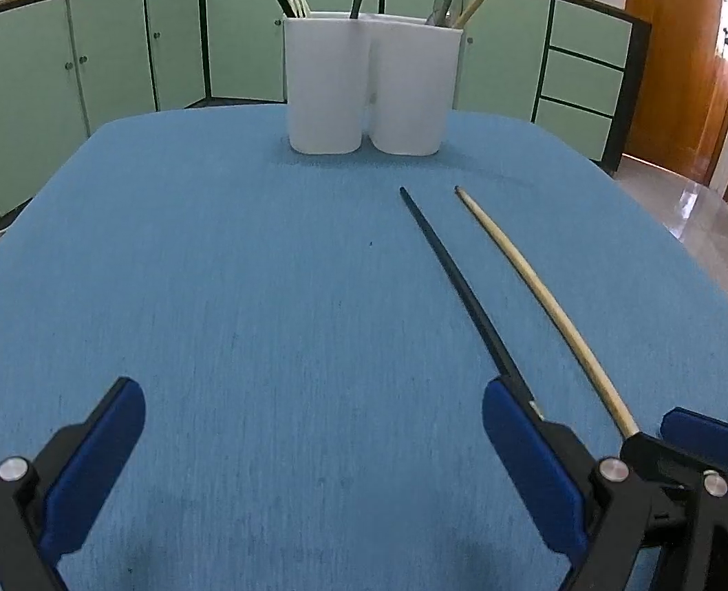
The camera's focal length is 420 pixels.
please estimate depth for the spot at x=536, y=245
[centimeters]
Looking through the camera, the spot at x=536, y=245 is about 27.6 cm away.
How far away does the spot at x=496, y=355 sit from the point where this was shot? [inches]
Looking through the camera, the spot at x=496, y=355 is about 7.6 in away.
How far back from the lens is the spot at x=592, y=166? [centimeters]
The spot at x=592, y=166 lies at roughly 42.2 cm from the camera.
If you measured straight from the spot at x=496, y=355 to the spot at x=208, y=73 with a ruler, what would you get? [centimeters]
The spot at x=496, y=355 and the spot at x=208, y=73 sit about 230.0 cm from each other.
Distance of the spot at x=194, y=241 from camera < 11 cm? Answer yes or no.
no
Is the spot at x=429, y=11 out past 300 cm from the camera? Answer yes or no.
no
